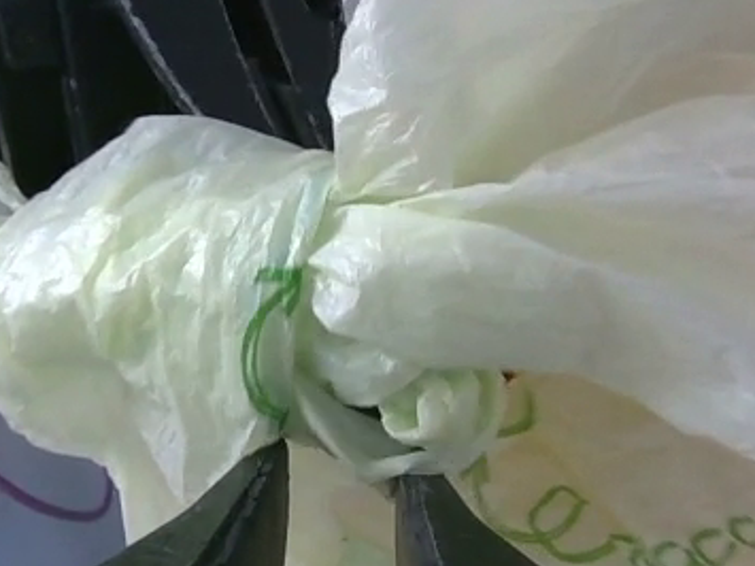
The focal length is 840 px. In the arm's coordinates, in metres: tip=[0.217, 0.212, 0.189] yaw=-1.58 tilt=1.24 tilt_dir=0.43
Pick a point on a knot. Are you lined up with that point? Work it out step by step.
Knot: at (356, 386)
Where the gripper would land if lowered vertically: (337, 461)
Offset right in the picture ~ 0.021 m
Offset up in the picture ~ 0.011 m
Picture right, in the arm's axes = (cos(yaw), sin(yaw)) = (cos(-1.58), sin(-1.58)) = (-0.009, -1.000)
Picture up, in the arm's axes = (-sin(yaw), cos(yaw)) = (1.000, -0.009)
Move = offset right * picture right + offset up * picture up = 0.021 * (-0.009, -1.000) + 0.011 * (1.000, -0.009) = (0.011, -0.021) m
New position = tip + move = (0.217, 0.212) + (0.011, -0.021) = (0.228, 0.191) m
Length of the move = sqrt(0.011**2 + (-0.021)**2) = 0.024 m
Lined up (within 0.02 m)? 0.024 >= 0.02, so no
